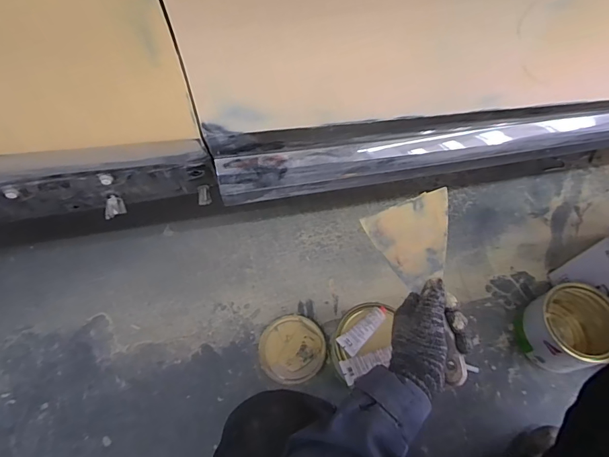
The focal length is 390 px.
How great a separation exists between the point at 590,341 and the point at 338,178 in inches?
28.06

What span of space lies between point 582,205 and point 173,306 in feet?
3.559

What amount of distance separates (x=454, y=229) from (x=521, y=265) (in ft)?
0.589

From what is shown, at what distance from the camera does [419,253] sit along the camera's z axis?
0.482 meters

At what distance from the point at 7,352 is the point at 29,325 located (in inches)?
2.73

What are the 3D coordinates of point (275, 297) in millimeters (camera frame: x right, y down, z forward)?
(-70, 166, 951)

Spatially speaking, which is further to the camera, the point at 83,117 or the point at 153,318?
the point at 153,318

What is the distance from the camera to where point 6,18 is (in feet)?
1.074

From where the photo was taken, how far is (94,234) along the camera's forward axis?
102.3 cm

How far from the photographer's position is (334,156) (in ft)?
1.916

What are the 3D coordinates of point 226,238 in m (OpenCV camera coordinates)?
(-0.202, 0.025, 1.018)

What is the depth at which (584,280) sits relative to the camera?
85.5 cm

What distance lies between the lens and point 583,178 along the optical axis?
1090 millimetres

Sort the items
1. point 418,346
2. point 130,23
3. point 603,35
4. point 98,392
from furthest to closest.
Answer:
point 98,392 > point 603,35 > point 418,346 > point 130,23

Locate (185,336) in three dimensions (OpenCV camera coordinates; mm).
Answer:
(-273, 249, 910)

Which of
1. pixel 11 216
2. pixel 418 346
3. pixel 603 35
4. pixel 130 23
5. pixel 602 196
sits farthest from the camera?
pixel 602 196

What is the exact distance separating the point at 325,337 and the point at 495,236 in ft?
1.680

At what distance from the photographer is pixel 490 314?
92.3 cm

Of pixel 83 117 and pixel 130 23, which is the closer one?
pixel 130 23

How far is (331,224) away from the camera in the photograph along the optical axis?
3.384 ft

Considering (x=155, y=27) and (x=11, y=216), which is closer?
(x=155, y=27)

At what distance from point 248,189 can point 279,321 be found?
418mm

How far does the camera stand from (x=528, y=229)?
102.0 cm
